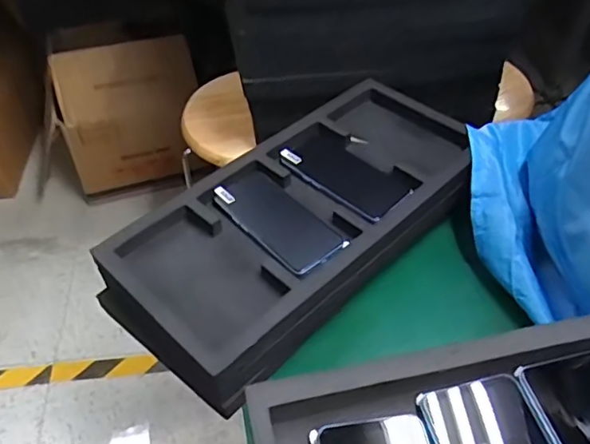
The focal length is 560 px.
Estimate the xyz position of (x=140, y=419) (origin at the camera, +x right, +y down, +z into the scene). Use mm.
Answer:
(-305, 390, 1114)

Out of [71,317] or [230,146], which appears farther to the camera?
[71,317]

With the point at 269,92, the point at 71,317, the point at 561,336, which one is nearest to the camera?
the point at 561,336

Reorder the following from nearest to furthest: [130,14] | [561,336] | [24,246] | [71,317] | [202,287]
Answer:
[561,336] → [202,287] → [71,317] → [24,246] → [130,14]

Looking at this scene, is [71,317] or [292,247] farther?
[71,317]

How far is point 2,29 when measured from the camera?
1657 millimetres

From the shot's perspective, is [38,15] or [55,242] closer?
[55,242]

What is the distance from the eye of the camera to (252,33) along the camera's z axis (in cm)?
86.1

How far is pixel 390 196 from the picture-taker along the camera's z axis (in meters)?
0.721

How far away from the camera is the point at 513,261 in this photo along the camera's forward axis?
672 millimetres

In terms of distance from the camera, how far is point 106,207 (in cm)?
153.2

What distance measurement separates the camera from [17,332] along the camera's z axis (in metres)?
1.250

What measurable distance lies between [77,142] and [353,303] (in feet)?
3.191

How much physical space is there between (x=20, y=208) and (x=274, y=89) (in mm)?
965

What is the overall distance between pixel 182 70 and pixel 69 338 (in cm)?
69.8

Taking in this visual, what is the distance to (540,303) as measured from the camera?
651mm

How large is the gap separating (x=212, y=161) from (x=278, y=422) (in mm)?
659

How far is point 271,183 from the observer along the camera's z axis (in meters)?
0.721

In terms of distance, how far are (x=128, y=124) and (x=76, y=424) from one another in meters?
0.716

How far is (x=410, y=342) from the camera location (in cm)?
67.3

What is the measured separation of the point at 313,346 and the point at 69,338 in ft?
2.565

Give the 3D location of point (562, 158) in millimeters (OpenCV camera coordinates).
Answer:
(313, -74, 660)

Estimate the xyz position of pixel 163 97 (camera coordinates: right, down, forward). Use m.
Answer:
(-0.336, -0.317, 1.433)
